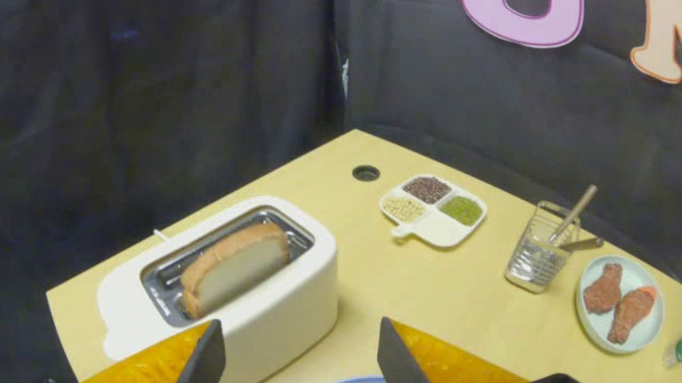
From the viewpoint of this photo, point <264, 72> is 27.9 inches away.
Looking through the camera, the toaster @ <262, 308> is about 9.0 inches away.
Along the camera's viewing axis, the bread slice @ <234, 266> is 8.2 inches out.
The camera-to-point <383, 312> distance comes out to 15.5 inches.
